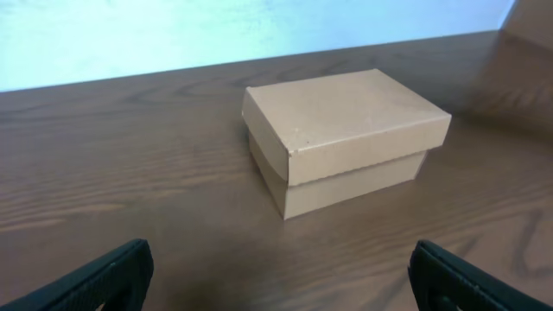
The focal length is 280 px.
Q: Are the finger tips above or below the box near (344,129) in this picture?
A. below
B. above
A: A
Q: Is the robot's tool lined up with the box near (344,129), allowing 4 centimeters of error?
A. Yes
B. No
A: B
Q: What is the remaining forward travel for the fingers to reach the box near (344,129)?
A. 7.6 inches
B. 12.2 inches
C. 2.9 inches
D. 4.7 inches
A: A
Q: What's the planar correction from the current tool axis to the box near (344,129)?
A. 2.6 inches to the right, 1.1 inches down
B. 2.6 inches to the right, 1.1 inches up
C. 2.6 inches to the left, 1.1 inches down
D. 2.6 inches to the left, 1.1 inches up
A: A
